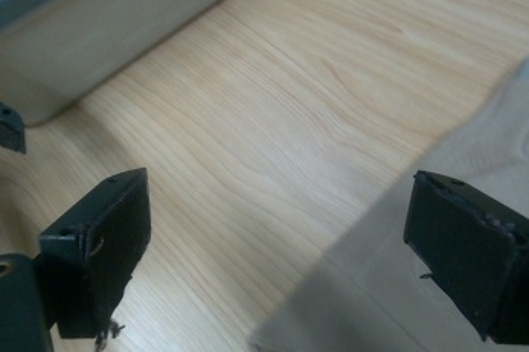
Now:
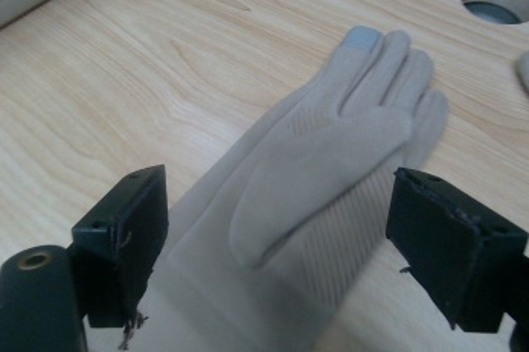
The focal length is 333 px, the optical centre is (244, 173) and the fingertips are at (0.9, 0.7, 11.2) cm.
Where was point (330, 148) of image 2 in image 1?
[520, 188]
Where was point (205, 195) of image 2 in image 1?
[382, 222]
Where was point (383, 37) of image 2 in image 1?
out of view
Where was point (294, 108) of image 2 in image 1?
[470, 142]
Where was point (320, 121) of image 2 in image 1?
[502, 157]
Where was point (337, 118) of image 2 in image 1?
[522, 155]
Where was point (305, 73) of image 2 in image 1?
[468, 102]
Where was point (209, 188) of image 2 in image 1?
[386, 215]
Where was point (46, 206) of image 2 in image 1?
[224, 216]
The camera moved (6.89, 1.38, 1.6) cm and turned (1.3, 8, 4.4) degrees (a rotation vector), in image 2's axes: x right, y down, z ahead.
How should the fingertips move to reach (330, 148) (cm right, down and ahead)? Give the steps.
Match in image 1: (520, 188)
Lens distortion: small
Without the rotation = (520, 188) rotated by (-1.3, -8, -4.4) degrees = (450, 176)
Shift in x = 450 − 330 = 120 px
Pixels from centre = 450 − 244 = 206 px
Depth = (focal length × move right − pixels from centre × move ahead) / shift = (333 × 6.89 − 206 × 1.6) / 120 = (2294.37 − 329.6) / 120 = 1964.77 / 120 = 16.4 cm
Right of the camera = (x − centre x) × depth / focal length = (330 − 244) × 16.4 / 333 = 4.2 cm
Down from the camera = (y − centre y) × depth / focal length = (148 − 173) × 16.4 / 333 = -1.2 cm
Offset = (right, down, depth) − fingertips = (4.2, -1.2, 16.4) − (0.9, 0.7, 11.2) = (3.3, -1.9, 5.2) cm
Between the fingers? no
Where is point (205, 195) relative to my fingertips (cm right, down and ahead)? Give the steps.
Match in image 1: (382, 222)
Lens distortion: small
Without the rotation = (382, 222) rotated by (-1.3, -8, -4.4) degrees = (334, 219)
Shift in x = 334 − 205 = 129 px
Pixels from centre = 334 − 244 = 90 px
Depth = (focal length × move right − pixels from centre × move ahead) / shift = (333 × 6.89 − 90 × 1.6) / 129 = (2294.37 − 144) / 129 = 2150.37 / 129 = 16.7 cm
Right of the camera = (x − centre x) × depth / focal length = (205 − 244) × 16.7 / 333 = -2.0 cm
Down from the camera = (y − centre y) × depth / focal length = (195 − 173) × 16.7 / 333 = 1.1 cm
Offset = (right, down, depth) − fingertips = (-2.0, 1.1, 16.7) − (0.9, 0.7, 11.2) = (-2.9, 0.4, 5.5) cm
Between the fingers? no
